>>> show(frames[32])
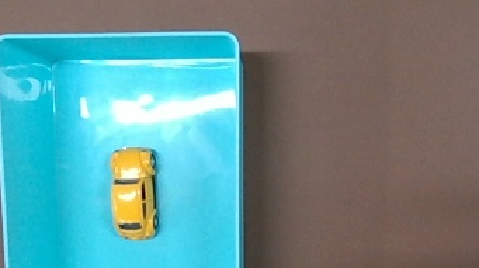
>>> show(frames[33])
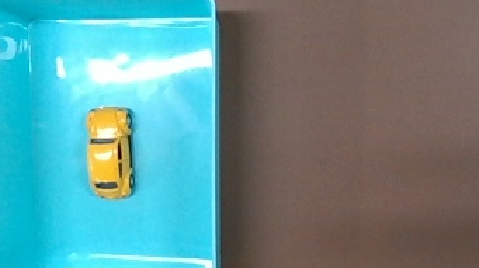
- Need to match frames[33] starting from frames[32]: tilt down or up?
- down
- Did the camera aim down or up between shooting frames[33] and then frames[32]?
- up
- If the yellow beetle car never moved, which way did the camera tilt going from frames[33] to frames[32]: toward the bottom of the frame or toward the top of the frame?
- toward the top of the frame
